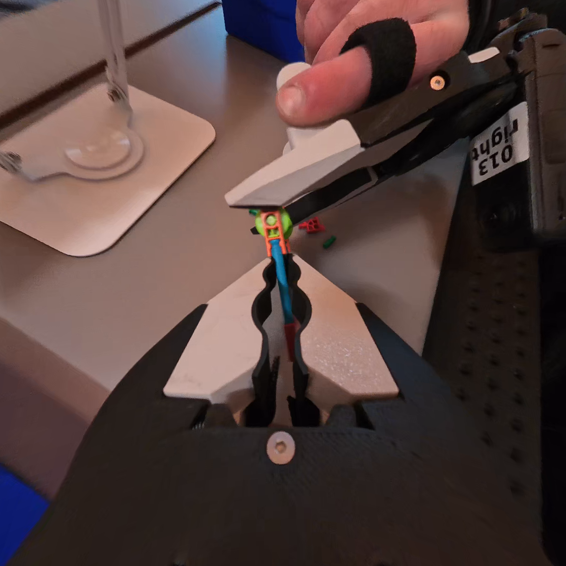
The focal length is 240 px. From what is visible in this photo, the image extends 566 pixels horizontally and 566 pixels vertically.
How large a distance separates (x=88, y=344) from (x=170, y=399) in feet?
0.586

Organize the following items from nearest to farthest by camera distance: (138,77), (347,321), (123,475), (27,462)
(123,475), (347,321), (27,462), (138,77)

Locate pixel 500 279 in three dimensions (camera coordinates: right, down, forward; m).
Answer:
(0.225, -0.004, 0.246)

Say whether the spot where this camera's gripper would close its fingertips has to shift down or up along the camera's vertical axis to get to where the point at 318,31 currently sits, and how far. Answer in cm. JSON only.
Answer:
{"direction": "up", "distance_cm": 11.4}

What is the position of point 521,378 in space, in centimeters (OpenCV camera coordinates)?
(20.5, 8.3, 20.5)

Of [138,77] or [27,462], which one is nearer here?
[27,462]

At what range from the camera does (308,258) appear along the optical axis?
249mm

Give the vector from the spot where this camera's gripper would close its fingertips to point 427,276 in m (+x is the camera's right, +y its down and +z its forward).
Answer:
(0.159, 0.008, 0.109)

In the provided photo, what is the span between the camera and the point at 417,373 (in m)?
0.068

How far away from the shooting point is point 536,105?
0.396ft

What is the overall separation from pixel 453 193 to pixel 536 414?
26.1 centimetres

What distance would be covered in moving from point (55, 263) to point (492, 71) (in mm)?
319

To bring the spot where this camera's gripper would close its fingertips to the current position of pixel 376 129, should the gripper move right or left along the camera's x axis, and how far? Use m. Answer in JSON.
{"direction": "right", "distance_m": 0.039}

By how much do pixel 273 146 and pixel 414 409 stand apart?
328 mm

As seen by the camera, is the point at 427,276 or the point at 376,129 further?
the point at 427,276

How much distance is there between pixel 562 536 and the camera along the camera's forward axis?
0.162m

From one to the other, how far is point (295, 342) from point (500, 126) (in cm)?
17.4

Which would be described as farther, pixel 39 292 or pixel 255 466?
pixel 39 292

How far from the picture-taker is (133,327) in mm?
199

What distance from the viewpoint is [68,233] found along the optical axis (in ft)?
0.722

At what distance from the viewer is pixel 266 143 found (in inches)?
12.21

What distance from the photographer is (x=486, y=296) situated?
0.235 meters

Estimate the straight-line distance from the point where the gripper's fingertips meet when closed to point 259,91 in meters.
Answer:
0.336

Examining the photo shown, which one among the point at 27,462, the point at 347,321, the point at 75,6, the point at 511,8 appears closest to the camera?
the point at 347,321

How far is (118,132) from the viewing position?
0.874ft

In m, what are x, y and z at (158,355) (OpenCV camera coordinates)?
(-0.038, 0.023, 0.073)

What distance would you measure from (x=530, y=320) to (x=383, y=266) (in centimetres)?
14.4
